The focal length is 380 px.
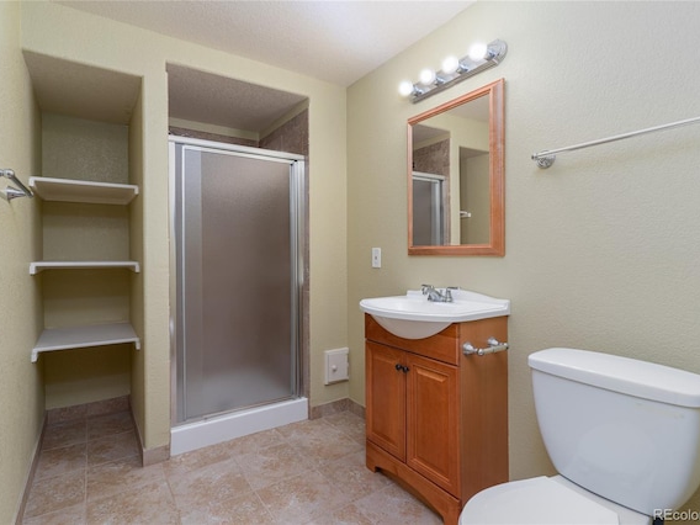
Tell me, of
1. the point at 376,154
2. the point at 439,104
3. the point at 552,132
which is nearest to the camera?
the point at 552,132

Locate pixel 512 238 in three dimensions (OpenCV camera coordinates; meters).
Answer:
(0.71, -0.10, 1.67)

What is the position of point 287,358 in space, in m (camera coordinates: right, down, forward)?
(-0.43, 0.65, 2.56)

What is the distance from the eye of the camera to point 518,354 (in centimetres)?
166

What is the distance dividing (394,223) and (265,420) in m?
1.49

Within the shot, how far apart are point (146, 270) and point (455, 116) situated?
5.89 feet

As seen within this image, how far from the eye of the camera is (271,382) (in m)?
2.49

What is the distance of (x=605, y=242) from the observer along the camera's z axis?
1.37 m

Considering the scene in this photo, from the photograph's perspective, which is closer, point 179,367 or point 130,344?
point 179,367

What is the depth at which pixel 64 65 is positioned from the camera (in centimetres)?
185

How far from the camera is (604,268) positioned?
137 centimetres

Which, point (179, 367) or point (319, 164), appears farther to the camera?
point (319, 164)

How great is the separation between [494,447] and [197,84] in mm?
2552

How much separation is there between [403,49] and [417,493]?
2.34m

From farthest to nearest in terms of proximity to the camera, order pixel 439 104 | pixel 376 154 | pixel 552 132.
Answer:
pixel 376 154 → pixel 439 104 → pixel 552 132

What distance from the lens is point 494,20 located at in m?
1.72

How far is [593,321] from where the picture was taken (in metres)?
1.41

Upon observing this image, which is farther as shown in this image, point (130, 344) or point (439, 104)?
point (130, 344)

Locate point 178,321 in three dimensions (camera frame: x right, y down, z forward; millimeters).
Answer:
(-979, 333, 2114)

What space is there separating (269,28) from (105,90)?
3.39 ft

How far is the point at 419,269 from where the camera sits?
213 centimetres

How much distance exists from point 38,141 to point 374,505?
2.88m

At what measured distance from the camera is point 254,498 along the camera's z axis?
1.72m
